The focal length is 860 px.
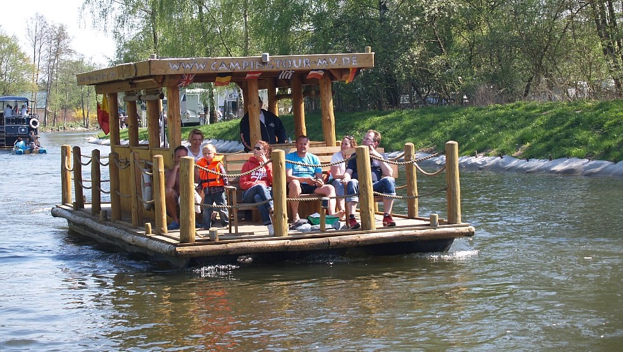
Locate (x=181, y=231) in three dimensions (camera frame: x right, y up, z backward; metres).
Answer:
(-1.53, -0.65, -10.12)

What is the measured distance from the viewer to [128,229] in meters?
11.9

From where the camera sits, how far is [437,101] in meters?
34.8

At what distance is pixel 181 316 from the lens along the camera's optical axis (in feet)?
28.6

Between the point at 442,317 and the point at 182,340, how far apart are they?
8.15 feet

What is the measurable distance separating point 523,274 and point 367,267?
190 centimetres

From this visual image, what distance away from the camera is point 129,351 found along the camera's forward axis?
757 cm

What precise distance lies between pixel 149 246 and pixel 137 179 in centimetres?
207

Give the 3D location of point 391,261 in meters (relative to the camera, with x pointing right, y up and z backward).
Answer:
(1.03, -1.10, -11.02)

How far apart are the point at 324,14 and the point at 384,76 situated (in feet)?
11.6

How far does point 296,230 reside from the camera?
10.9 meters

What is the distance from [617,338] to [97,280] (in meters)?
6.30

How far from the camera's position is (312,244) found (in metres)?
10.2

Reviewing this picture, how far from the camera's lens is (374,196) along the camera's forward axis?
11062mm

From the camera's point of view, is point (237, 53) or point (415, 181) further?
point (237, 53)

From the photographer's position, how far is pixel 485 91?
103 feet

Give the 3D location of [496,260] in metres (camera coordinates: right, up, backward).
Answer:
(2.38, -1.08, -11.05)

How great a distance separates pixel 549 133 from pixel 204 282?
1624 centimetres

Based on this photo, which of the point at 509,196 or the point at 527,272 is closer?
the point at 527,272

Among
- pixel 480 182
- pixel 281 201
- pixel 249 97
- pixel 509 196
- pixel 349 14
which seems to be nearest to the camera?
pixel 281 201

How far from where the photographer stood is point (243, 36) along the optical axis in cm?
4038

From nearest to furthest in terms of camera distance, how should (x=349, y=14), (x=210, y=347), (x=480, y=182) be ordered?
1. (x=210, y=347)
2. (x=480, y=182)
3. (x=349, y=14)

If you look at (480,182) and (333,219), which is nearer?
(333,219)
